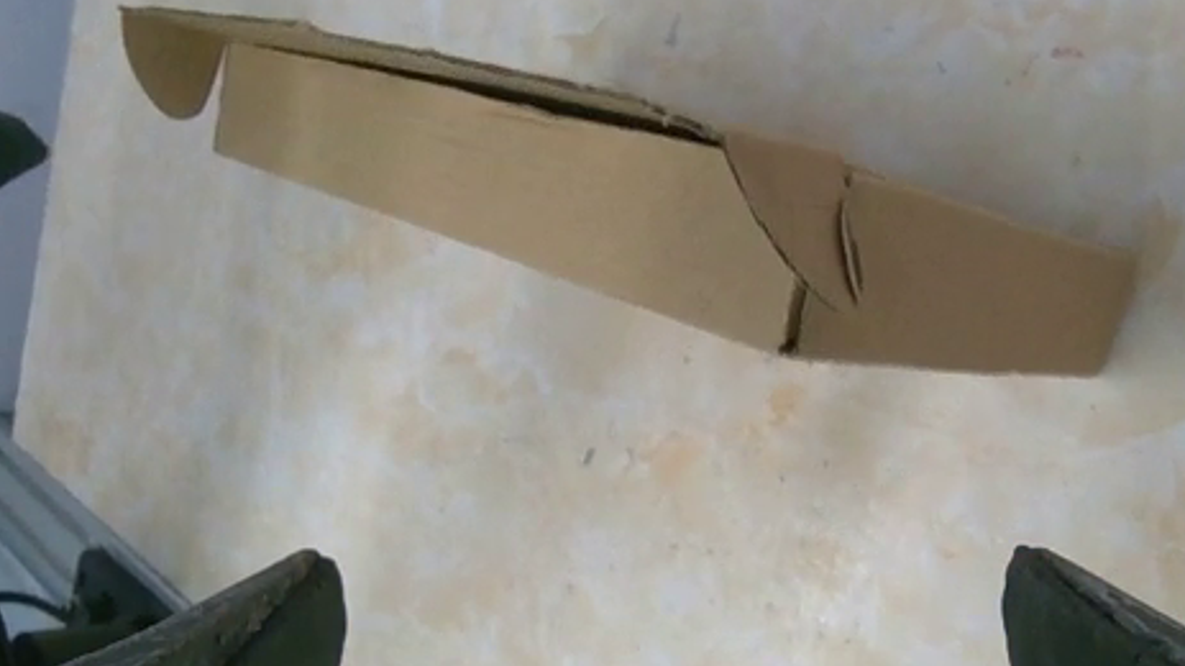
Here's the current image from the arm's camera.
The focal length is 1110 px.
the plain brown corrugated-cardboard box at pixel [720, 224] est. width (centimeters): 3
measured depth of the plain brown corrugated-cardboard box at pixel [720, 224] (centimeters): 18
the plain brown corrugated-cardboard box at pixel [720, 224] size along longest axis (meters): 0.25
